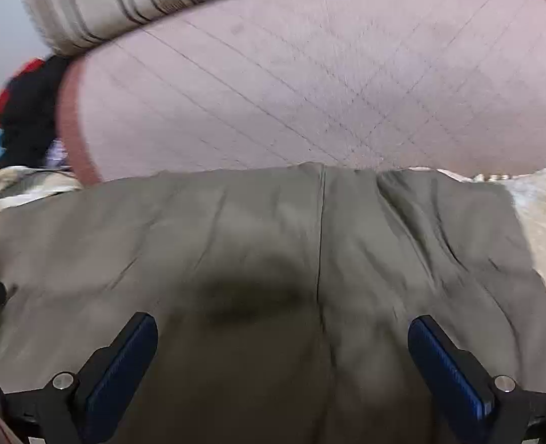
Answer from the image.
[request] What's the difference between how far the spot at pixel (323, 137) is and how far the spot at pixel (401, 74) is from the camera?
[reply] 51 millimetres
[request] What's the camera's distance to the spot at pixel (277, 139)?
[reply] 308 millimetres
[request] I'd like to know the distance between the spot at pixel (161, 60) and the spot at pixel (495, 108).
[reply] 356 millimetres
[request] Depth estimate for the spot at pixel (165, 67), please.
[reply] 293 millimetres
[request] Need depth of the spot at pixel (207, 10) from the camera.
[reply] 280 millimetres
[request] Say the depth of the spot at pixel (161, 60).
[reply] 293 millimetres
